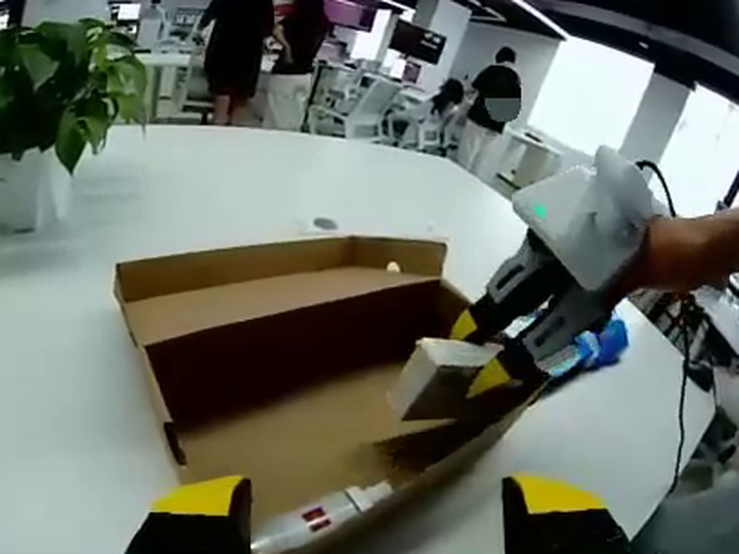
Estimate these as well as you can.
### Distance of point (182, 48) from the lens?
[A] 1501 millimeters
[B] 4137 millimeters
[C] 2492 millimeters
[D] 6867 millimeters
[B] 4137 millimeters

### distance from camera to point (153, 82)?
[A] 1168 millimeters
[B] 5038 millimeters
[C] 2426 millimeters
[C] 2426 millimeters

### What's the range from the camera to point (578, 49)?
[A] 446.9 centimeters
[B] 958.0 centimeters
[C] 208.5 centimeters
[A] 446.9 centimeters

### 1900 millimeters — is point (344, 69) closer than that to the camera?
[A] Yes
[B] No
[B] No

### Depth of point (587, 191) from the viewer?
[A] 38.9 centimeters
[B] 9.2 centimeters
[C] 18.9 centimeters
[C] 18.9 centimeters

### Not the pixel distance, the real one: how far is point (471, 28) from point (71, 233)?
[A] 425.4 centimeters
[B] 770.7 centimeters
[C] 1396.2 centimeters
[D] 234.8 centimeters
[B] 770.7 centimeters

